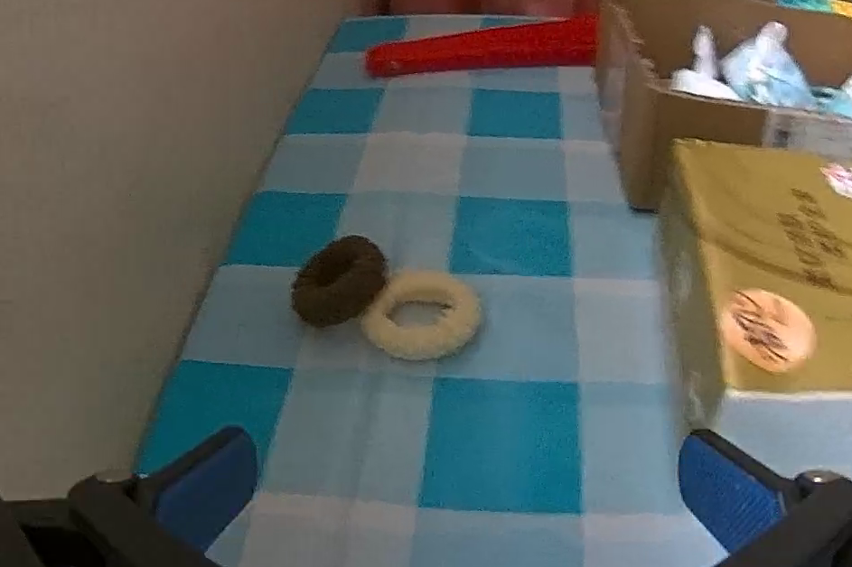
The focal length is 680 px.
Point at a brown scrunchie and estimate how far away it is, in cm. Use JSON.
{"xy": [341, 278], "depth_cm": 26.9}
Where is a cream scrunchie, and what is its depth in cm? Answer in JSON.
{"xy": [442, 336], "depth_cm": 26.1}
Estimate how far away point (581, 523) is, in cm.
21.1
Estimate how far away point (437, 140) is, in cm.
37.7
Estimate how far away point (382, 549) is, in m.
0.206
